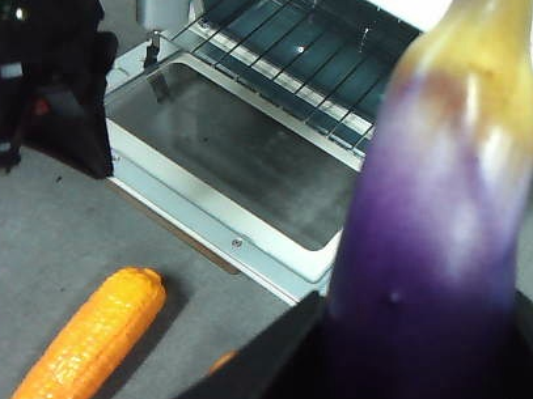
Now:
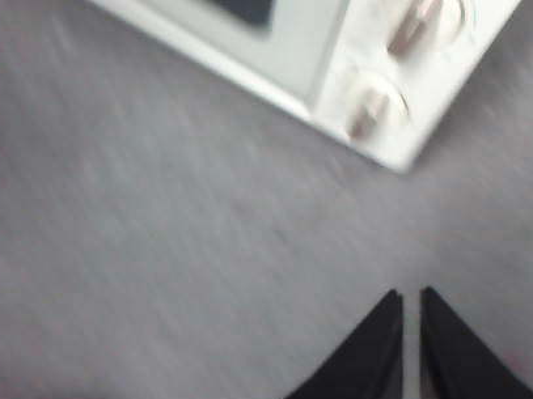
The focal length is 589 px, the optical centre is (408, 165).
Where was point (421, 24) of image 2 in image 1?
hidden
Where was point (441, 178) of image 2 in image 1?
[527, 239]
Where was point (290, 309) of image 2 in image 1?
hidden
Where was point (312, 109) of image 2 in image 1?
hidden
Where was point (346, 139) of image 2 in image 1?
hidden
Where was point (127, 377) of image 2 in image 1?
hidden
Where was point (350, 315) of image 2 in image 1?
hidden
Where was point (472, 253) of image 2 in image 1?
out of view
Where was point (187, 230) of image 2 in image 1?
hidden
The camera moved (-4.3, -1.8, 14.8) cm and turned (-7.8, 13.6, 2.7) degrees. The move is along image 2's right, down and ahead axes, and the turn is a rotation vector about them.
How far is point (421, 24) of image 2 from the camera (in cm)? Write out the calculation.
Same point in image 1: hidden, so can't triangulate
Estimated depth ≈ 23.8 cm
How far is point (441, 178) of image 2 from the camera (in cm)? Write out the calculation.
Same point in image 1: (527, 239)
Lens distortion: small
Without the rotation = (527, 239) rotated by (7.8, -13.6, -2.7) degrees = (386, 155)
Parallax in x = 386 - 441 = -55 px
Pixels from centre = 386 - 408 = -22 px
Depth = (focal length * move right - pixels from centre * move ahead) / parallax = (589 * (-4.3) - (-22) * 14.8) / (-55) = (-2532.7 - (-325.6)) / (-55) = -2207.1 / (-55) = 40.1 cm
